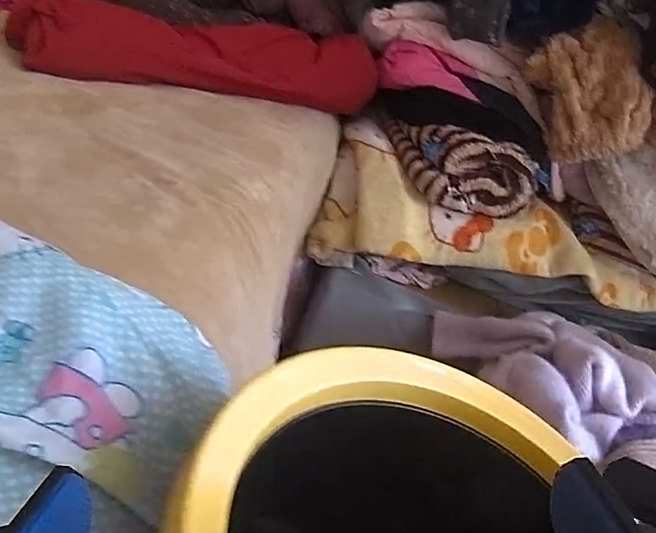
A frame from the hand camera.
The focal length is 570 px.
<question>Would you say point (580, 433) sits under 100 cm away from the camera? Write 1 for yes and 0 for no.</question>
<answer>1</answer>
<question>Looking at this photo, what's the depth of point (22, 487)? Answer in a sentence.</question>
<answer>It's roughly 19.6 cm from the lens.</answer>
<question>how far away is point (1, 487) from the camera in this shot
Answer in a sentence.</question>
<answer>It's roughly 19.1 cm from the lens.</answer>
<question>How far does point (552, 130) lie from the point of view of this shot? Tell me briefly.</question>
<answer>Maybe 75.1 cm.</answer>
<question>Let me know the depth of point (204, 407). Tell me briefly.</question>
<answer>Roughly 29.0 cm from the viewpoint.</answer>
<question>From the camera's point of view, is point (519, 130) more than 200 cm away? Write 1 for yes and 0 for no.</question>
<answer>0</answer>
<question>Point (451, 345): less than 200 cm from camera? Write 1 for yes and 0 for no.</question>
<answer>1</answer>
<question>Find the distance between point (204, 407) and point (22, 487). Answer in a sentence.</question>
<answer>That's roughly 11.3 cm.</answer>
